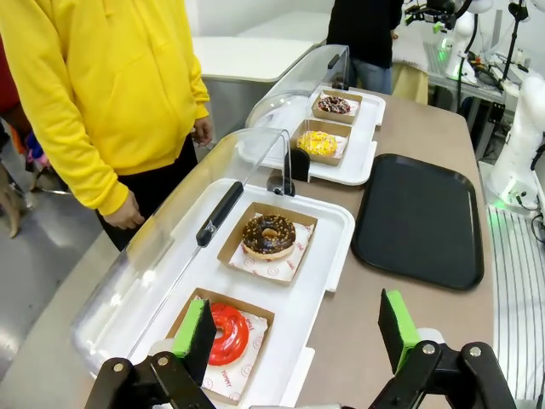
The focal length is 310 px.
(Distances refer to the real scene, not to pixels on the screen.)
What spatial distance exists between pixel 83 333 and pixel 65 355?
1.244 m

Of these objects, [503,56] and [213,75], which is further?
[503,56]

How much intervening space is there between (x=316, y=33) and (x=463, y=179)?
1411 mm

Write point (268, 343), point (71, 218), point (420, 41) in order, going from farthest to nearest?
point (71, 218) > point (420, 41) > point (268, 343)

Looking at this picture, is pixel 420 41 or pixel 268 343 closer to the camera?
pixel 268 343

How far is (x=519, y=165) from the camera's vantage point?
690mm

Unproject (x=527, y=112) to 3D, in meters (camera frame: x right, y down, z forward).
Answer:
(0.690, -0.262, 0.598)

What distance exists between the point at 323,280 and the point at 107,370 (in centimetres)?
43.2

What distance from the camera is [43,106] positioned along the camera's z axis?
425mm

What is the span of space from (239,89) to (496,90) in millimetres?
1247

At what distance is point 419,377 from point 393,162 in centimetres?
70.1

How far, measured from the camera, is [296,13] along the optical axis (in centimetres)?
220.3

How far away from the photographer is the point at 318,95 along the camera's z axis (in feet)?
2.983

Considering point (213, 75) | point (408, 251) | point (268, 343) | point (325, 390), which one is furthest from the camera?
point (213, 75)

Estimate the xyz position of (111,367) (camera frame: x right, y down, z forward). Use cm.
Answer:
(-5.5, 5.5, 8.7)

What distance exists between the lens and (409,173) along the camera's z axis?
2.239 feet

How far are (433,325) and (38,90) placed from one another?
775 mm

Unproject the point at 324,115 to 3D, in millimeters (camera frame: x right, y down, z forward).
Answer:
(147, -262, 831)

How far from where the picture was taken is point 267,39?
1505 millimetres

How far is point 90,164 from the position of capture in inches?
20.93

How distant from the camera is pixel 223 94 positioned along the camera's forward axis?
4.412ft

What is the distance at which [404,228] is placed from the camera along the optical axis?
0.566 m

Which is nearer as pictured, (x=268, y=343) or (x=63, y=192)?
(x=268, y=343)
